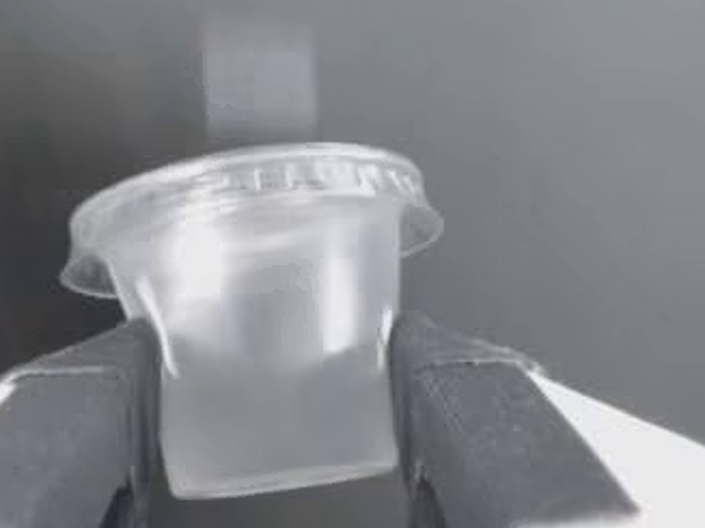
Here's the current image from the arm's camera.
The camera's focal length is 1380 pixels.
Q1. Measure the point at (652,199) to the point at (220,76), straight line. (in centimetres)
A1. approx 7.8 cm

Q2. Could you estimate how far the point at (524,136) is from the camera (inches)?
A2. The depth is 9.6 in.

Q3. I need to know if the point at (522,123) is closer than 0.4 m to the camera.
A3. yes

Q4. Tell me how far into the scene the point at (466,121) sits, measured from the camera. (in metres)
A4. It's 0.243 m away.

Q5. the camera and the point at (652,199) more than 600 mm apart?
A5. no

